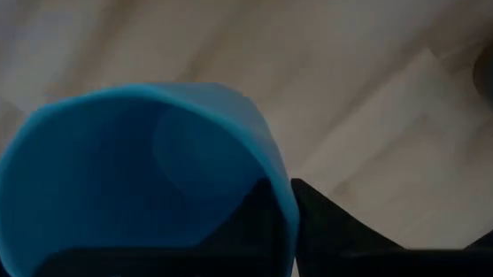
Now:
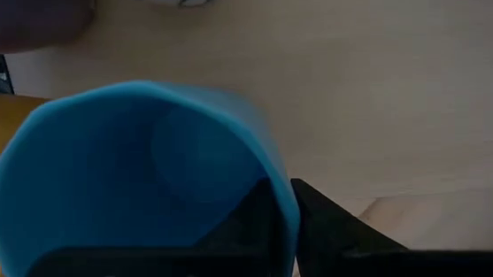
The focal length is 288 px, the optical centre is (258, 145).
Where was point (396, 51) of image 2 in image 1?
out of view
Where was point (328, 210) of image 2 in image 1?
on the gripper
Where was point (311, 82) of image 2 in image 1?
out of view
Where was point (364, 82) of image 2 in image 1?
out of view
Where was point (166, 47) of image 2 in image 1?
out of view
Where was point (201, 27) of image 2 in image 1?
out of view
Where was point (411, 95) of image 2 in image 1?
out of view
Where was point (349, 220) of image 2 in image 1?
on the gripper
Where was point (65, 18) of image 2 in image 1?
out of view
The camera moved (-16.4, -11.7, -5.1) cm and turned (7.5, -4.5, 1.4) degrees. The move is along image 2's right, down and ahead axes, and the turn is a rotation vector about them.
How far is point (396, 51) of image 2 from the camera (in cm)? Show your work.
Match in image 1: out of view, so can't triangulate
Estimated depth ~ 15.1 cm
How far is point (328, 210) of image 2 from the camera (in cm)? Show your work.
Match in image 1: it moves with the camera, so can't triangulate
Estimated depth ~ 7.8 cm
